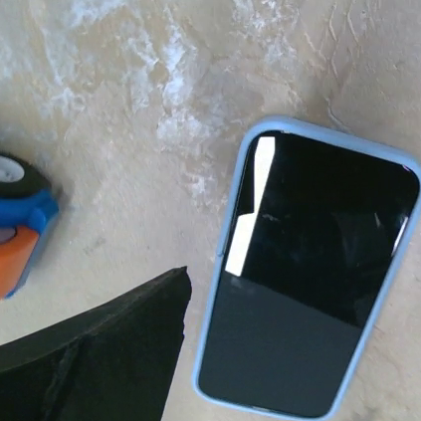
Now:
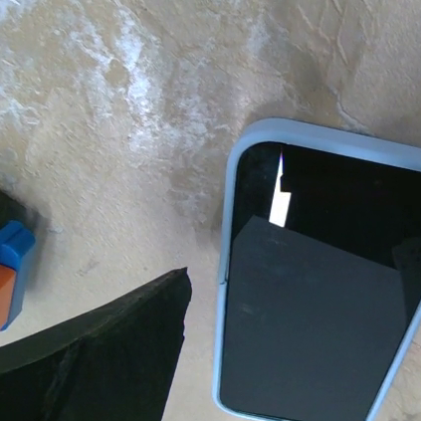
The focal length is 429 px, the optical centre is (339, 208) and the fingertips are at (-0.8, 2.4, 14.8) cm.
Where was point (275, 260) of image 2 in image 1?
[268, 235]
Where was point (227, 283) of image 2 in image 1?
[224, 257]
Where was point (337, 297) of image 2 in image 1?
[317, 272]
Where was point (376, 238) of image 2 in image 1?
[350, 218]
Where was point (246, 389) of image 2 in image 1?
[223, 375]
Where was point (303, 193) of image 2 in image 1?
[297, 175]
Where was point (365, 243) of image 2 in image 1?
[343, 222]
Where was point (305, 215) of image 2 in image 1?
[297, 195]
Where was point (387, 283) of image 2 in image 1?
[357, 260]
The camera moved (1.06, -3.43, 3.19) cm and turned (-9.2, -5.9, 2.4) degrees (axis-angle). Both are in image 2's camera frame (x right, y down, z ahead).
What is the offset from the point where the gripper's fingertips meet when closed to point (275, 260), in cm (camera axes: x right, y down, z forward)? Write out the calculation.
In image 1: (268, 235)
Lens distortion: small
With the camera's turn undone = (268, 235) rotated by (9.2, 5.9, -2.4) degrees = (312, 168)
Disparity in y = 168 − 260 = -92 px
Pixels from centre = 168 − 208 = -40 px
Depth = (focal length × move down − pixels from centre × move ahead) / disparity = (429 × (-3.43) − (-40) × 3.19) / (-92) = (-1471.47 − (-127.6)) / (-92) = -1343.87 / (-92) = 14.6 cm
Right of the camera = (x − centre x) × depth / focal length = (275 − 339) × 14.6 / 429 = -2.2 cm
Down from the camera = (y − centre y) × depth / focal length = (260 − 208) × 14.6 / 429 = 1.8 cm
Offset = (right, down, depth) − fingertips = (-2.2, 1.8, 14.6) − (-0.8, 2.4, 14.8) = (-1.4, -0.6, -0.2) cm
Between the fingers? yes
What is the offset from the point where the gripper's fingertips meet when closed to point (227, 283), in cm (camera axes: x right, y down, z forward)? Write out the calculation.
In image 1: (224, 257)
Lens distortion: small
With the camera's turn undone = (224, 257) rotated by (9.2, 5.9, -2.4) degrees = (272, 191)
Disparity in y = 191 − 283 = -92 px
Pixels from centre = 191 − 208 = -17 px
Depth = (focal length × move down − pixels from centre × move ahead) / disparity = (429 × (-3.43) − (-17) × 3.19) / (-92) = (-1471.47 − (-54.23)) / (-92) = -1417.24 / (-92) = 15.4 cm
Right of the camera = (x − centre x) × depth / focal length = (227 − 339) × 15.4 / 429 = -4.0 cm
Down from the camera = (y − centre y) × depth / focal length = (283 − 208) × 15.4 / 429 = 2.7 cm
Offset = (right, down, depth) − fingertips = (-4.0, 2.7, 15.4) − (-0.8, 2.4, 14.8) = (-3.2, 0.3, 0.6) cm
Between the fingers? maybe
